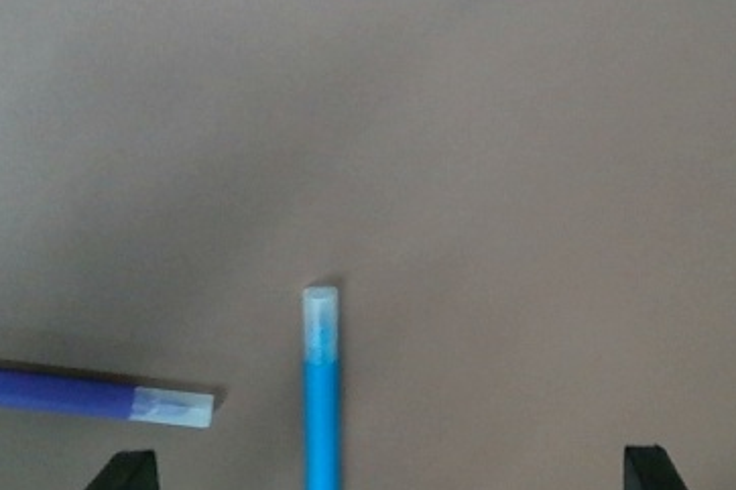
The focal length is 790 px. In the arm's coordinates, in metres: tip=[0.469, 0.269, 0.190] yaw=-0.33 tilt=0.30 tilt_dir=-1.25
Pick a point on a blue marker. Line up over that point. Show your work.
Blue marker: at (320, 299)
Going straight down, the gripper lands at: (331, 161)
Offset right in the picture ≈ -0.009 m
Offset up in the picture ≈ -0.064 m
Picture right, in the arm's axes = (cos(yaw), sin(yaw)) = (cos(-0.33), sin(-0.33)) = (0.946, -0.324)
Picture up, in the arm's axes = (-sin(yaw), cos(yaw)) = (0.324, 0.946)
Move = offset right * picture right + offset up * picture up = -0.009 * (0.946, -0.324) + (-0.064) * (0.324, 0.946) = (-0.029, -0.058) m
New position = tip + move = (0.469, 0.269) + (-0.029, -0.058) = (0.440, 0.211) m
Distance to move = sqrt((-0.029)^2 + (-0.058)^2) = 0.065 m
Lined up before the move (within 0.02 m)? 0.065 >= 0.02, so no
